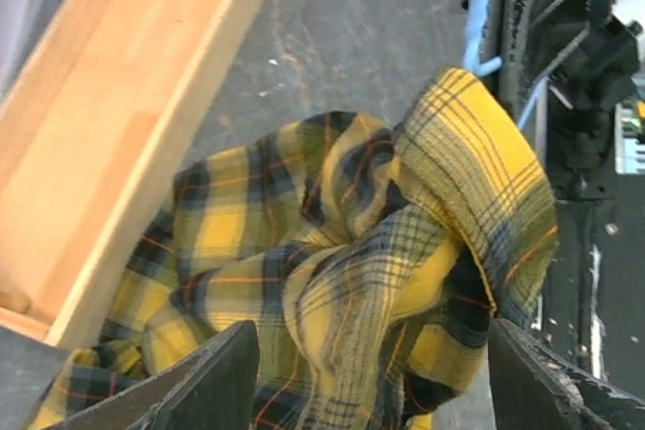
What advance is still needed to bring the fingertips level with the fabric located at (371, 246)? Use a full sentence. The approach depth from the fingertips to the fabric located at (371, 246) is about 3.4 centimeters.
